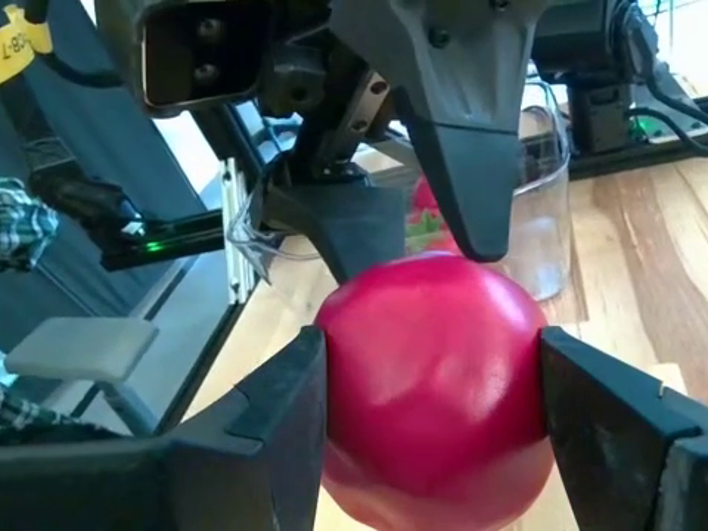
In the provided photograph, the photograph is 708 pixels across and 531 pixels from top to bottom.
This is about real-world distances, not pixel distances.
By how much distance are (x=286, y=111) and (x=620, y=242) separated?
0.952 feet

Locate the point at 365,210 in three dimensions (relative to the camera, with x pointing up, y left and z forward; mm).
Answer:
(24, -5, 206)

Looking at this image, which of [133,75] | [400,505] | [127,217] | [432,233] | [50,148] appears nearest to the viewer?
[400,505]

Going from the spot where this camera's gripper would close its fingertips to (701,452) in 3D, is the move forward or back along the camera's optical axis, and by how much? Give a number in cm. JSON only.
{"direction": "back", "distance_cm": 5.4}

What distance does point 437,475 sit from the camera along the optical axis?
95 millimetres

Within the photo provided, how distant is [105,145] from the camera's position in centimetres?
189.4

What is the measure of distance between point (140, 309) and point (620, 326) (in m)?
2.216

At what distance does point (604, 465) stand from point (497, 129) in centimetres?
9.1

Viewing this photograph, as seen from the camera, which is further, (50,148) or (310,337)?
(50,148)

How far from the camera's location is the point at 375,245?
19.6cm

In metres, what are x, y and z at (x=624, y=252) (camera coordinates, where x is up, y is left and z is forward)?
(0.010, -0.206, 0.345)

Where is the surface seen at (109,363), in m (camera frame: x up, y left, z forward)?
(-0.130, 0.321, 0.662)

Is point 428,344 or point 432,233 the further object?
point 432,233

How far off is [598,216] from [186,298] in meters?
2.022

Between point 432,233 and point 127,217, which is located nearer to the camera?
point 432,233

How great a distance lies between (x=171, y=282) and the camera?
2.369 metres

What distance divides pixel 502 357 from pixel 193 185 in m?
2.402

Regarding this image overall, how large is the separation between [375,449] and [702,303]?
28.8cm

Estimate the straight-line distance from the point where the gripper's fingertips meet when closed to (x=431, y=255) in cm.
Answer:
2.3

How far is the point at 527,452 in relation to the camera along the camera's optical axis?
0.097 meters

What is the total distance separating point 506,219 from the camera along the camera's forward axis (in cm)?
12.6

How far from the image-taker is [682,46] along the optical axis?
6.949 ft

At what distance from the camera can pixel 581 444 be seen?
0.081 metres

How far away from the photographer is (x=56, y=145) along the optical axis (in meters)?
0.593

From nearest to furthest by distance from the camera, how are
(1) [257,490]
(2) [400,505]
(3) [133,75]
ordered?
(1) [257,490] < (2) [400,505] < (3) [133,75]

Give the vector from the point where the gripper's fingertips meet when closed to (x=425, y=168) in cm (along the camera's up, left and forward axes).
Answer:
(4.5, 0.1, 2.1)

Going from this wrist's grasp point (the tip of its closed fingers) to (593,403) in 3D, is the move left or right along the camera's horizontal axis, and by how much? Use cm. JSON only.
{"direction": "right", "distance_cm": 1.9}
